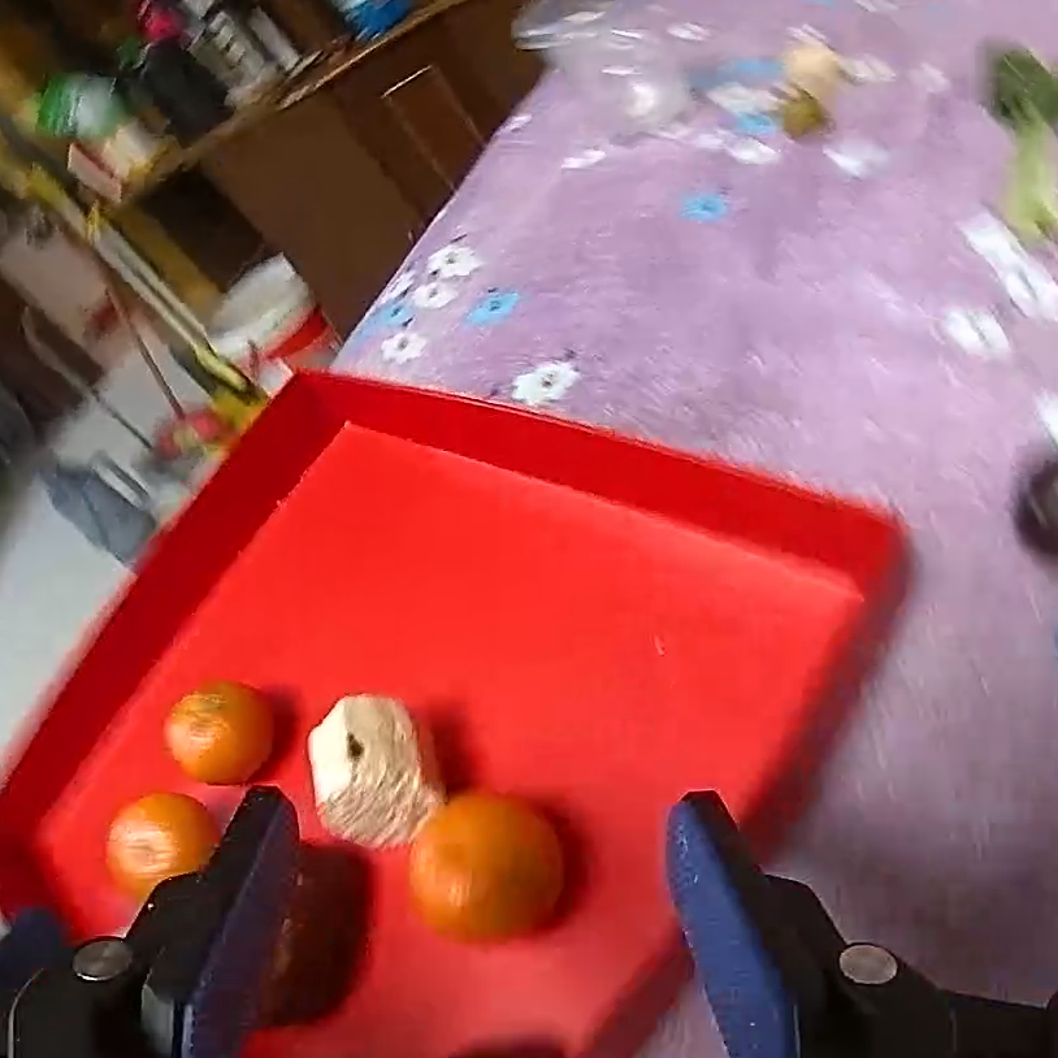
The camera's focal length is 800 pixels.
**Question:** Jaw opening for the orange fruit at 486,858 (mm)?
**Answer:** 33 mm

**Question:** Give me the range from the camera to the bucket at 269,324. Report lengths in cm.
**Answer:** 175.8 cm

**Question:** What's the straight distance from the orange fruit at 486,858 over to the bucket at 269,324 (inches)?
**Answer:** 71.2 in

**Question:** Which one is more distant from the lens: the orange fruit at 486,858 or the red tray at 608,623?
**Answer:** the red tray

